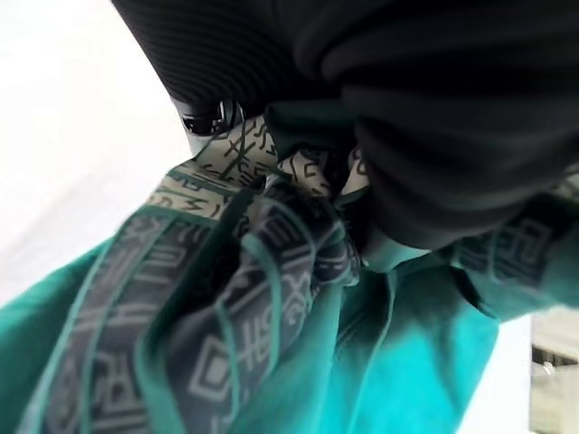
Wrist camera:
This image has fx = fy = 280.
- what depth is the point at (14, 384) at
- It's roughly 0.057 metres from the lens.
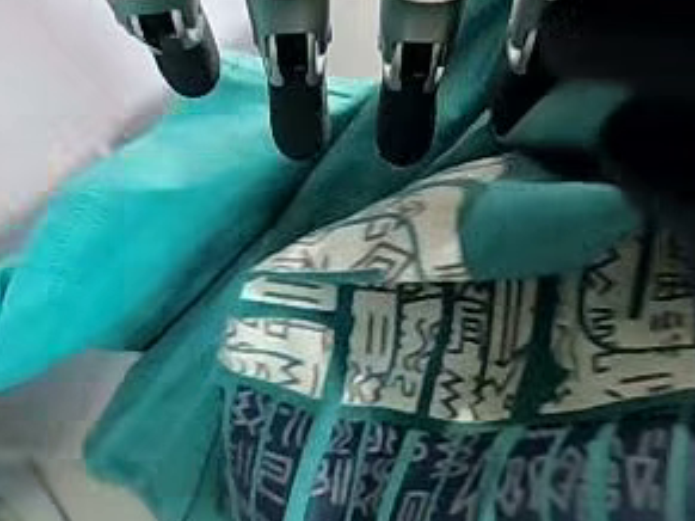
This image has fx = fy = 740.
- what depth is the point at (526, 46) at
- It's roughly 0.156 metres from the lens.
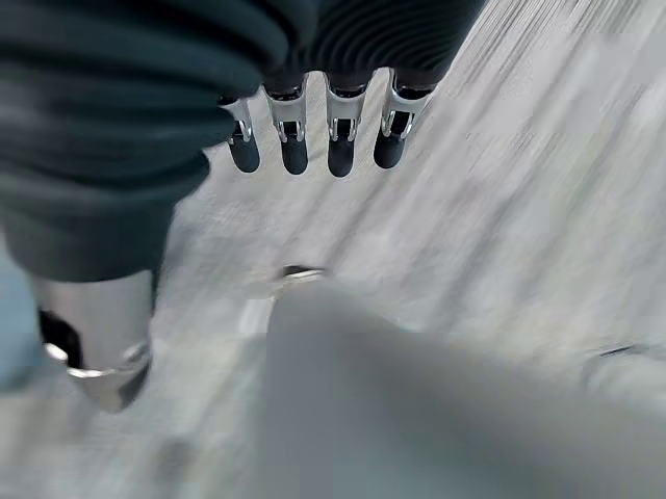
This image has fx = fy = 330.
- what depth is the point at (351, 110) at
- It's roughly 0.128 metres from the lens.
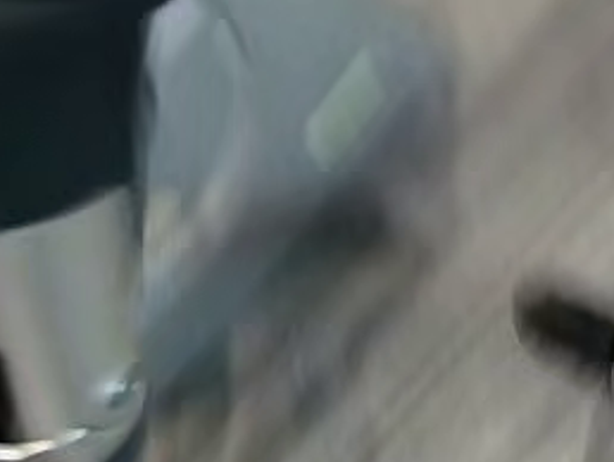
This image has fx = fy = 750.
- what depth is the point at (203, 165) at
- It's roughly 0.482 metres from the lens.
